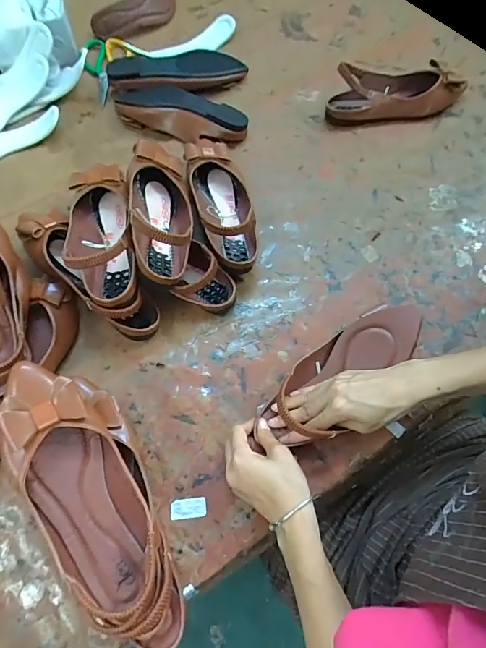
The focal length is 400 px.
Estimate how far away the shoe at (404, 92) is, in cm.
69.0
